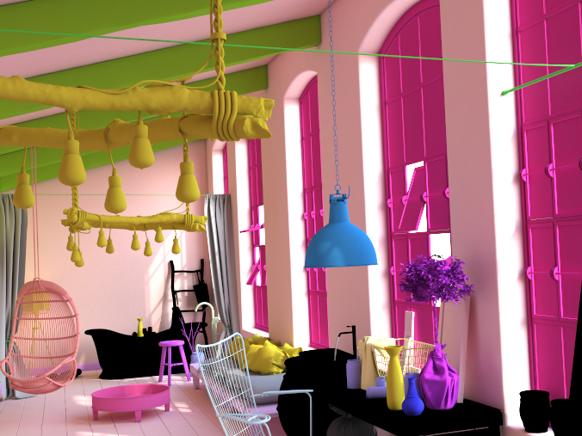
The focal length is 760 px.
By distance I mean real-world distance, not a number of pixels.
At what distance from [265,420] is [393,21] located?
3433mm

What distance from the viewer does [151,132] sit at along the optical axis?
3390mm

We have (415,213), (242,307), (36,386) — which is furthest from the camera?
(242,307)

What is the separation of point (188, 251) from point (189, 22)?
7274mm

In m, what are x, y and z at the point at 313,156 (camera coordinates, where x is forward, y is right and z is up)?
(8.52, 0.26, 0.68)

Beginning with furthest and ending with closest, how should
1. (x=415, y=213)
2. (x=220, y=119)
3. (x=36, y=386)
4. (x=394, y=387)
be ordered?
1. (x=36, y=386)
2. (x=415, y=213)
3. (x=394, y=387)
4. (x=220, y=119)

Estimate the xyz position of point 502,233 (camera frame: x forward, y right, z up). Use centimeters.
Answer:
(460, 129, -9)

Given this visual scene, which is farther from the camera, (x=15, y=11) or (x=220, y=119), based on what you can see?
(x=15, y=11)

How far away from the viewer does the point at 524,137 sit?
460 centimetres

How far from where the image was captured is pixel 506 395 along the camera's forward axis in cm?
455

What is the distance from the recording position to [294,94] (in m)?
8.79

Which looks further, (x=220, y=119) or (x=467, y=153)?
(x=467, y=153)

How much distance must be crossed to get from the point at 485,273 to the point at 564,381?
799 millimetres

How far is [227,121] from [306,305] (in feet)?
19.3

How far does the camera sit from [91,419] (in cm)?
879

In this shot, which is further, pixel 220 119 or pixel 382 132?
pixel 382 132

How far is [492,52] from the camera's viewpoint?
4643 millimetres

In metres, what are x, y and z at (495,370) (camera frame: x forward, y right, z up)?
(4.61, 1.25, -0.93)

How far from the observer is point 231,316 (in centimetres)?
1143

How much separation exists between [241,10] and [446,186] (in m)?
2.37

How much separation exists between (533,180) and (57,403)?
24.3ft

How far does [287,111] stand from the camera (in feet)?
29.0

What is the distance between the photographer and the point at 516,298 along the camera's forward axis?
460 centimetres
